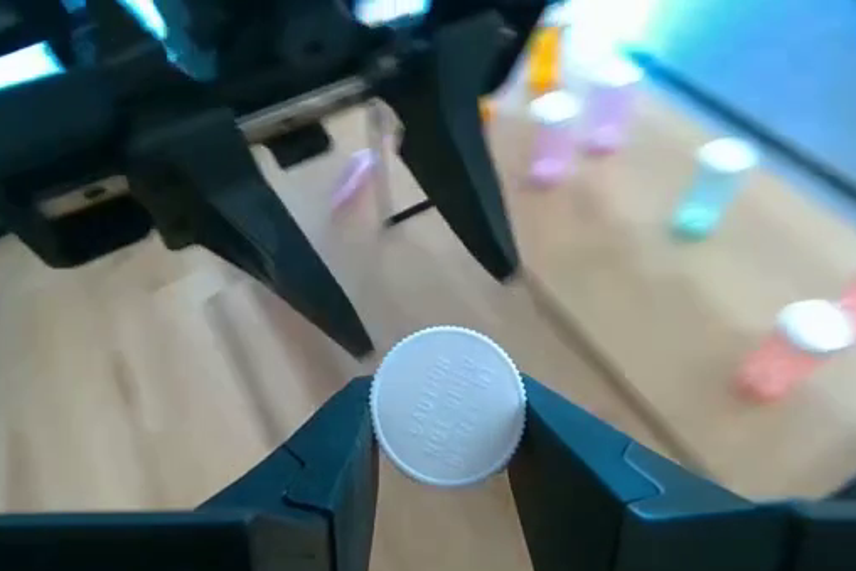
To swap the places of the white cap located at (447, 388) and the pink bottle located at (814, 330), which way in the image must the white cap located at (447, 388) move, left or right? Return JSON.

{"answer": "right"}

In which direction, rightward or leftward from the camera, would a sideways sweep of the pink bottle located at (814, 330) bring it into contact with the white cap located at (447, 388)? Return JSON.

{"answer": "leftward"}

